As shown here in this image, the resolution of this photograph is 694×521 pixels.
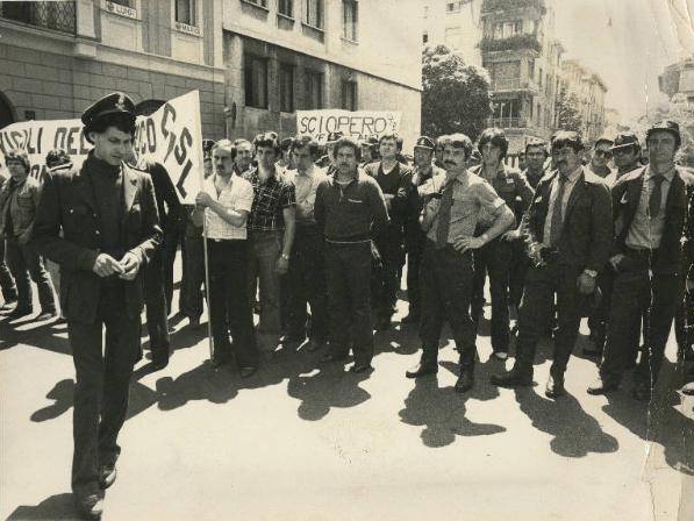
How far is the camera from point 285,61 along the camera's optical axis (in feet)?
55.8

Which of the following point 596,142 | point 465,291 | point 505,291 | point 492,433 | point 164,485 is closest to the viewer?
point 164,485

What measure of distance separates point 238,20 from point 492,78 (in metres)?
14.7

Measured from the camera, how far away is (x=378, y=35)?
51.0ft

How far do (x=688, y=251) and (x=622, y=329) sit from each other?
2.51 feet

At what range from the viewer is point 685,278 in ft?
14.4

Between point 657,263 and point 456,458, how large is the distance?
6.78ft

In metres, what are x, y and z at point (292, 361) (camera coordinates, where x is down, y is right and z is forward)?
(0.85, -0.46, 5.16)

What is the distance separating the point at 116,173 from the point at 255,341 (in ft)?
7.21

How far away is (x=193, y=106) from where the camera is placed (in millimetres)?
4509

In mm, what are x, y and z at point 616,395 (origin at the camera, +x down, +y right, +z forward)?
(988, 1967, 4432)

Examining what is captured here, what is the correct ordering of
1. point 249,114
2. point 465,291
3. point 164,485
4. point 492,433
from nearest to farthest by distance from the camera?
point 164,485 < point 492,433 < point 465,291 < point 249,114

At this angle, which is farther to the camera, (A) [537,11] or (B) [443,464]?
(A) [537,11]

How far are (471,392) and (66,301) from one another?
285cm

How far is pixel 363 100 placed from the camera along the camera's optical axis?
1752 centimetres

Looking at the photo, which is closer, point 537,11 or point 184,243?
point 537,11

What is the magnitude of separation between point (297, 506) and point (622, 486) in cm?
170

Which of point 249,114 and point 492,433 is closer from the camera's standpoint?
point 492,433

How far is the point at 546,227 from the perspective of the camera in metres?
4.43

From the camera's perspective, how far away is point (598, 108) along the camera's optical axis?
3.95 meters

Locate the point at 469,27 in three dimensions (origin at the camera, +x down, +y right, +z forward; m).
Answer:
(-1.60, 0.84, 4.17)

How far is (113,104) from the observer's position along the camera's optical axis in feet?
9.69

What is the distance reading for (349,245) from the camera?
4.81 m
